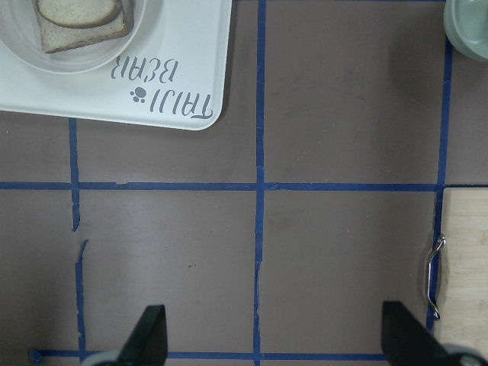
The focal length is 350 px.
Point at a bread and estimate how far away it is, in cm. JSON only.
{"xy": [65, 13], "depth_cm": 41.8}
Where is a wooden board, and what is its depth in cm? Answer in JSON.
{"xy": [461, 325], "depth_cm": 47.3}
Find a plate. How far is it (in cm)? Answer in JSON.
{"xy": [19, 30], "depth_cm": 45.0}
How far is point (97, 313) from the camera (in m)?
0.48
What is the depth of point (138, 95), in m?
0.46
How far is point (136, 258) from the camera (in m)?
0.48
